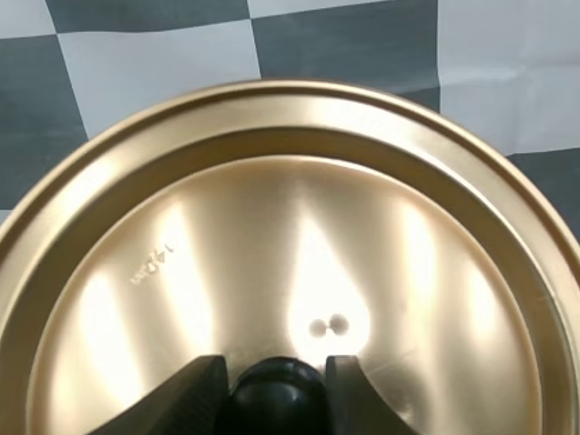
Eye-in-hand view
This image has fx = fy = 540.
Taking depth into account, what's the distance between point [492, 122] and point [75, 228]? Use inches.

17.0 in

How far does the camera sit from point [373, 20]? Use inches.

17.8 in

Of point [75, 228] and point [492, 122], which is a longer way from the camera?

point [492, 122]

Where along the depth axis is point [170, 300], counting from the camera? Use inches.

6.3 in

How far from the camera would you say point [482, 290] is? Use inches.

6.1 in

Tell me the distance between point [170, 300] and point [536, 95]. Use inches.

17.4 in

